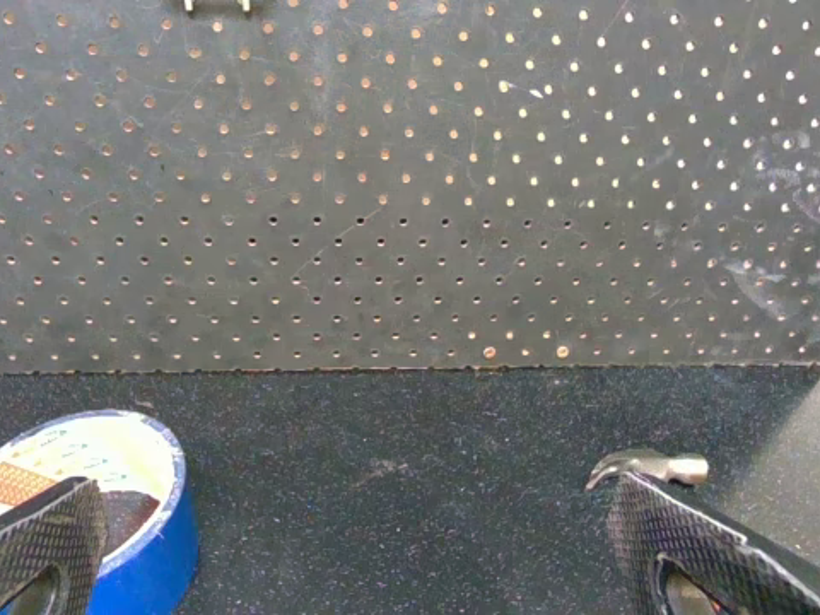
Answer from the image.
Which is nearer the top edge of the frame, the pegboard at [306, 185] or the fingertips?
The pegboard at [306, 185].
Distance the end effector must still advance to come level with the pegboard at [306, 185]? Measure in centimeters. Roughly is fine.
24 cm.
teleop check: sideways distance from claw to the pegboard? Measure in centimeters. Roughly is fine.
3 cm to the left.
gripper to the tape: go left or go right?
Left.
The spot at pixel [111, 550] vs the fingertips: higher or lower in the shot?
Lower.
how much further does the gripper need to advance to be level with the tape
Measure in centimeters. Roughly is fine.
13 cm.
